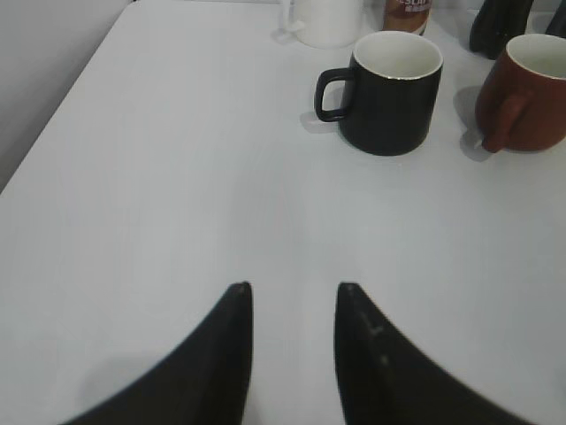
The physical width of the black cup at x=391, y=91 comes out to 11cm.
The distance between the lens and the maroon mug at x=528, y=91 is 38cm.
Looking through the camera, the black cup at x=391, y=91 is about 38cm away.
